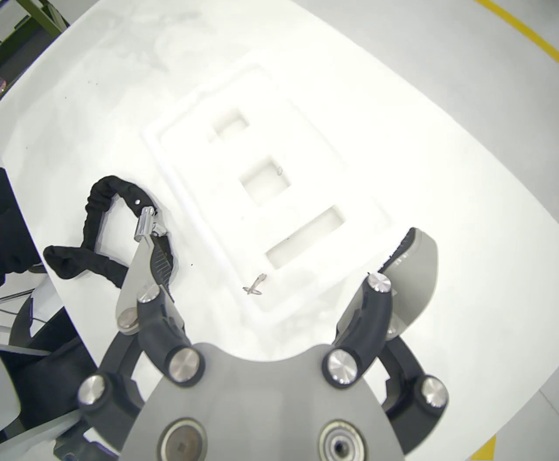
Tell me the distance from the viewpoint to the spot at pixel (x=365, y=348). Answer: approximately 0.065 m
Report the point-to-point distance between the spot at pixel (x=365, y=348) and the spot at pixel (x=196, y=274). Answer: approximately 0.257 m
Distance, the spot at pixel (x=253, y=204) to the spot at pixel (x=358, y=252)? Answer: approximately 0.144 m
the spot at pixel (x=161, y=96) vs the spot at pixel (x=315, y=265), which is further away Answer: the spot at pixel (x=161, y=96)
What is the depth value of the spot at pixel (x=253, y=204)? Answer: approximately 0.271 m
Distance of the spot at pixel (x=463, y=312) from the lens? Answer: approximately 0.227 m
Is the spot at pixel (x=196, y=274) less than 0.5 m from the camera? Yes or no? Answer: yes
